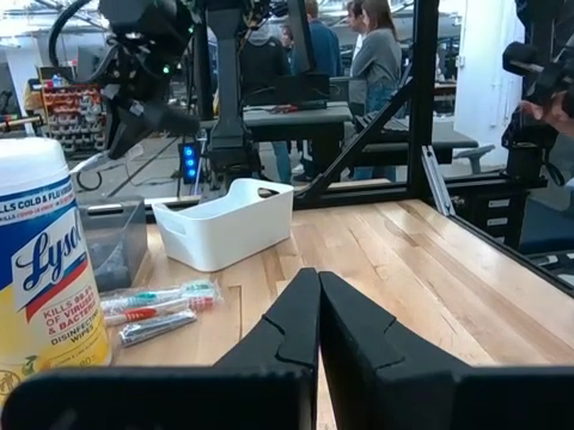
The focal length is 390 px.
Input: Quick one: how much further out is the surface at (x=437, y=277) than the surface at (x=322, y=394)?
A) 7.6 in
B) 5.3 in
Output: A) 7.6 in
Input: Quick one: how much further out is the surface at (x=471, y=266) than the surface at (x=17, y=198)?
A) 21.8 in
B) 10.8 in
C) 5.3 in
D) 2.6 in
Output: B) 10.8 in
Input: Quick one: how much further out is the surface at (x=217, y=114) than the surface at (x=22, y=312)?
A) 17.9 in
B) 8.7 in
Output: A) 17.9 in
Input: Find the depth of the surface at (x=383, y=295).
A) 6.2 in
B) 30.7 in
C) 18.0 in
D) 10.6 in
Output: C) 18.0 in
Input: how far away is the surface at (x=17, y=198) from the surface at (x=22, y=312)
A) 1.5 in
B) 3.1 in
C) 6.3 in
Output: B) 3.1 in
